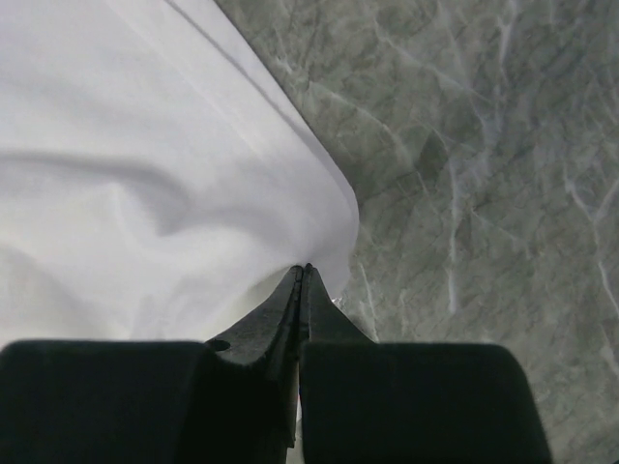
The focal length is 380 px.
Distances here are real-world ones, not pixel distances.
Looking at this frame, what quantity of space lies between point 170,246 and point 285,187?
2.72 inches

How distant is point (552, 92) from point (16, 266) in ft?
0.949

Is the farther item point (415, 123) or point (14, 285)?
point (14, 285)

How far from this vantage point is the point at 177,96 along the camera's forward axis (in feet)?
0.616

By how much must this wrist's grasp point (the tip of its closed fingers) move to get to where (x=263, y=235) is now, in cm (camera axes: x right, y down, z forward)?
(-2.2, -1.6, 4.6)

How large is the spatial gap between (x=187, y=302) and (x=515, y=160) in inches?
7.26

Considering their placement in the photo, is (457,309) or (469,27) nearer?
(469,27)

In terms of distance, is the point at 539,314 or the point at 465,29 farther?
the point at 539,314

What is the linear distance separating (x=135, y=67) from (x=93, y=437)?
198 mm

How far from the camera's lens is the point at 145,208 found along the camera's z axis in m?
0.196

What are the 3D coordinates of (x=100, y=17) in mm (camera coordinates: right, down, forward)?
(-105, -103, 182)

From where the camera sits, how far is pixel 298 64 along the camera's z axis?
0.593ft

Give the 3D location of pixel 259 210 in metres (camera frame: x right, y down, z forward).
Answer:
(-0.029, -0.010, 0.194)

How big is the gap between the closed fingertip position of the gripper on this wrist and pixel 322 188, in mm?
57

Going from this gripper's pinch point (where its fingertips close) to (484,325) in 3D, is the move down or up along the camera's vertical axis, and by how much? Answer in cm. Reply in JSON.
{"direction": "down", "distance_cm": 3.3}

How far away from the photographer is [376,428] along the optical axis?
0.097 feet

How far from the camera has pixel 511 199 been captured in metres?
0.189

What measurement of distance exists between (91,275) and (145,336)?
45mm

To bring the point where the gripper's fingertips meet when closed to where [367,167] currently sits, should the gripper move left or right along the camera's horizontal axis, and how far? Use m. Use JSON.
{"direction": "right", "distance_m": 0.030}

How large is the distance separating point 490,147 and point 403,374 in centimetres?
17.8

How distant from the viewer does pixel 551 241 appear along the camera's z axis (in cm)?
19.2

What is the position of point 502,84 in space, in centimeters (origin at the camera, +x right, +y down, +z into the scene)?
(8.7, -6.8, 17.7)

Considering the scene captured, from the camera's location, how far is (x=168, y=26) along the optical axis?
18.0 cm

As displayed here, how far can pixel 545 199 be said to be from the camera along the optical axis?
18.8 centimetres

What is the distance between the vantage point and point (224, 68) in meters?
0.182
